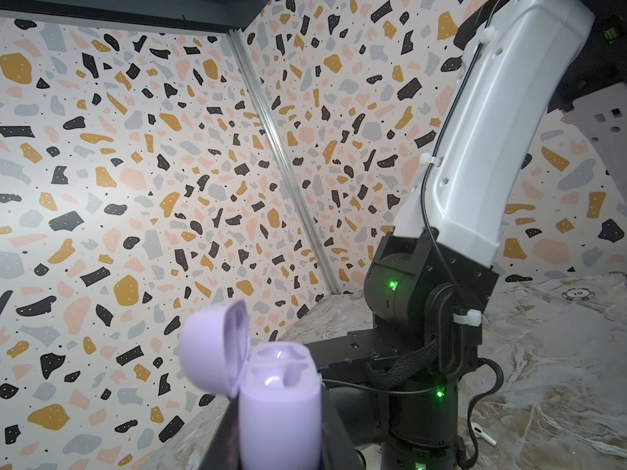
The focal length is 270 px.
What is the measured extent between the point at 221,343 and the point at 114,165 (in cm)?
73.3

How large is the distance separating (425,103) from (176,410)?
93.6cm

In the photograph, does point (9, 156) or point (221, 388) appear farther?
point (9, 156)

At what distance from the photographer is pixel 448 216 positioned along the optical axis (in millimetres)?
204

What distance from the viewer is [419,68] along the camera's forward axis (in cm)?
72.3

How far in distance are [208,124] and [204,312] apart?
87.4 centimetres

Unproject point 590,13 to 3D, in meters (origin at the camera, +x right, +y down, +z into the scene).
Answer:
(0.185, -0.140, 0.221)

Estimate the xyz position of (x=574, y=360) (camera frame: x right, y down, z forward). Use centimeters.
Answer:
(36.2, 16.6, 42.8)

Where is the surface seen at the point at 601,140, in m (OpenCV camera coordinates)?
(0.260, -0.080, 0.293)

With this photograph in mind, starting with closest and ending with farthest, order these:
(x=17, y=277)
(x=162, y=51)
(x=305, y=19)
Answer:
1. (x=17, y=277)
2. (x=162, y=51)
3. (x=305, y=19)

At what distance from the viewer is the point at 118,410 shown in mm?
524

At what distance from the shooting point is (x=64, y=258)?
1.660 ft

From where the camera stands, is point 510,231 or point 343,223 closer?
point 510,231

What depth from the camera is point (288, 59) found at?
0.894 m

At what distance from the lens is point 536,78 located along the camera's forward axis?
0.723 ft

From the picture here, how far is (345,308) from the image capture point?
861 millimetres

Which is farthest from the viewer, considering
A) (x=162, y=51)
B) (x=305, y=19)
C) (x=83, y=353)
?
(x=305, y=19)

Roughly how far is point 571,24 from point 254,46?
94.2 centimetres

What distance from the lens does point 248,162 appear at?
2.982 feet

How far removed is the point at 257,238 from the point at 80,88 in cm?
57.0

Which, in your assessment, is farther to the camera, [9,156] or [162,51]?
[162,51]

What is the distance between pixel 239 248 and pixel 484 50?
0.711m

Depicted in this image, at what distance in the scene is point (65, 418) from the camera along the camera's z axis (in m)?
0.460
